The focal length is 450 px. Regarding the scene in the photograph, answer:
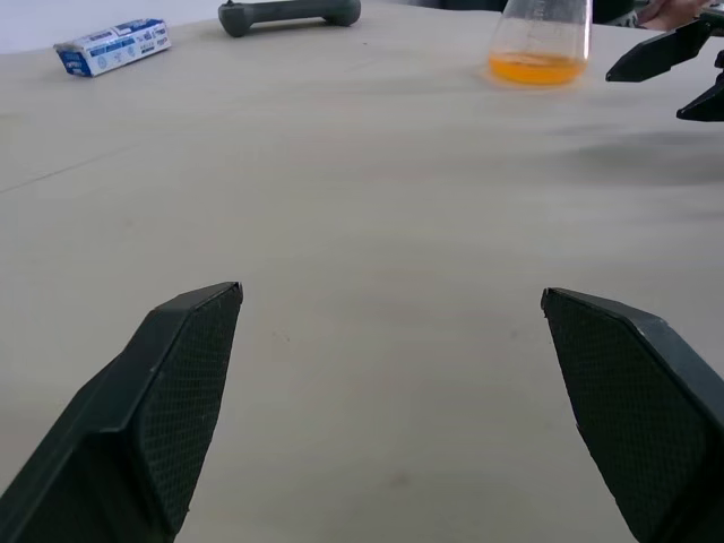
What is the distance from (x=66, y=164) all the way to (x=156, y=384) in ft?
1.036

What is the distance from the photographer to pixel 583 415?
8.4 centimetres

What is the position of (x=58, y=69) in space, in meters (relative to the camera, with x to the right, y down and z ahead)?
(-0.360, -0.241, 0.522)

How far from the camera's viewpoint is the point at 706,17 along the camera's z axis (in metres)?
0.294

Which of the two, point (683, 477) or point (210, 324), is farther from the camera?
point (210, 324)

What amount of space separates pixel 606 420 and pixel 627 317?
0.018 metres

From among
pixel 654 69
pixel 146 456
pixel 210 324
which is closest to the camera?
pixel 146 456

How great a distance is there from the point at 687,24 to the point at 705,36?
0.57 inches

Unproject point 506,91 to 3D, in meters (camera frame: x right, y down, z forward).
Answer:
(0.136, -0.173, 0.422)

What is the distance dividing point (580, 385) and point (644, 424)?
19mm

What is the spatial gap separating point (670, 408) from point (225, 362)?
77mm

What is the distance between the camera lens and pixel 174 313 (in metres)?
0.075

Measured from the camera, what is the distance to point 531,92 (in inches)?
16.44

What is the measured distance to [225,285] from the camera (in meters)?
0.097

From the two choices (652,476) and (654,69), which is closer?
(652,476)

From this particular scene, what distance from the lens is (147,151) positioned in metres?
0.325

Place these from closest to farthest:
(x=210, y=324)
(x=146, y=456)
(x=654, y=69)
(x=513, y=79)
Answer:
(x=146, y=456), (x=210, y=324), (x=654, y=69), (x=513, y=79)

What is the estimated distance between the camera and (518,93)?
0.415m

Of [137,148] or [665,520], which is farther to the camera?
[137,148]

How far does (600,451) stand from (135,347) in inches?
3.11

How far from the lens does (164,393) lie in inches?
2.48

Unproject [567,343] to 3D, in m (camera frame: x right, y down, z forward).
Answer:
(0.042, 0.015, 0.092)

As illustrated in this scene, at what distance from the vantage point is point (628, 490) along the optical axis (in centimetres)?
7.0
